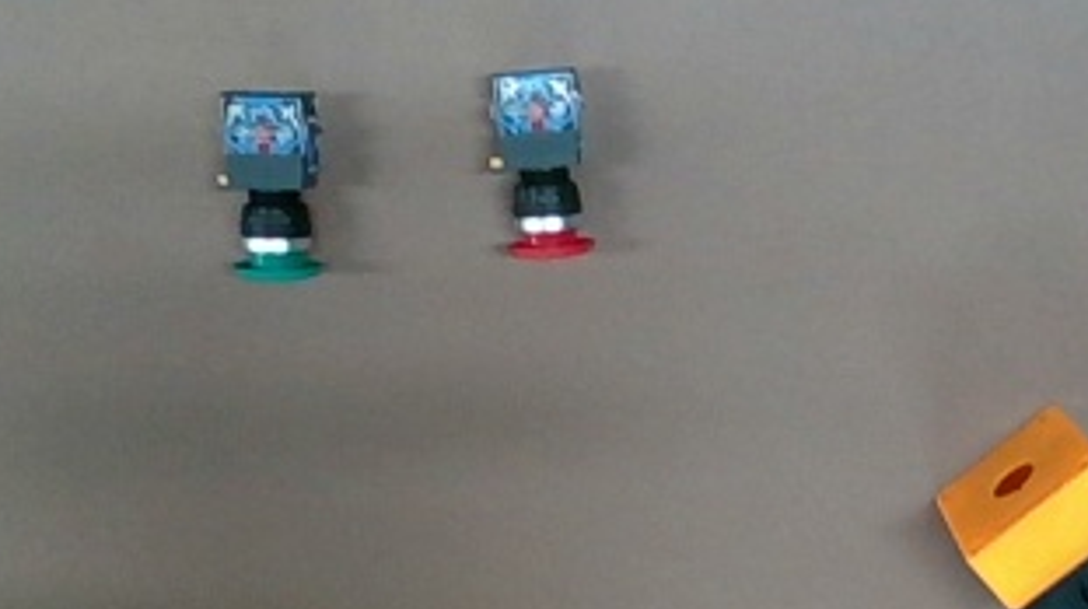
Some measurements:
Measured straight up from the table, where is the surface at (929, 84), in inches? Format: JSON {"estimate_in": 0.0}
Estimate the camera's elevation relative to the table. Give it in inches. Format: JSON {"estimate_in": 23.4}
